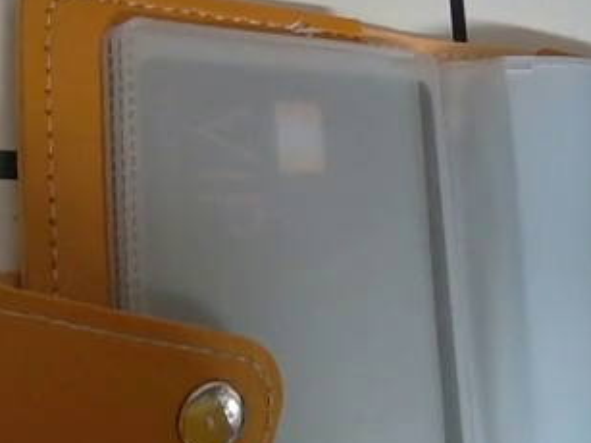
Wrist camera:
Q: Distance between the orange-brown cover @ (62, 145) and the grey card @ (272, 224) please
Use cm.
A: It comes to 3.2 centimetres.
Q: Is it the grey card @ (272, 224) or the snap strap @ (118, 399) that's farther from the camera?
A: The grey card, by depth.
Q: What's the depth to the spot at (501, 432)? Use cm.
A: The spot at (501, 432) sits about 13.4 centimetres away.
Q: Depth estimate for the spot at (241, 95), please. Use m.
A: I'd estimate 0.113 metres.
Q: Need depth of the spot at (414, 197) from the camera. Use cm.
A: Looks like 12.8 centimetres.
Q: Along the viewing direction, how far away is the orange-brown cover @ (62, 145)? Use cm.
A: Depth: 9.9 centimetres.
